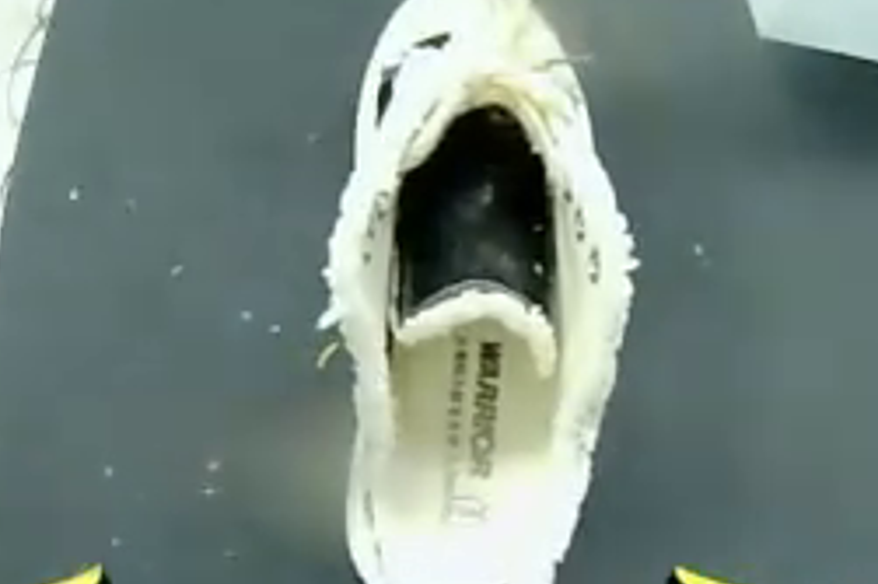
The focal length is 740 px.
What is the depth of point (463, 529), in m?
0.250
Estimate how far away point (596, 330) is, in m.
0.212
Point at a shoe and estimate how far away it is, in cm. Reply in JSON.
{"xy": [480, 243], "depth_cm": 23.2}
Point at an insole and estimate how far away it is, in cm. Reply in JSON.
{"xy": [466, 487], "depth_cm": 25.7}
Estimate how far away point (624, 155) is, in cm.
32.6
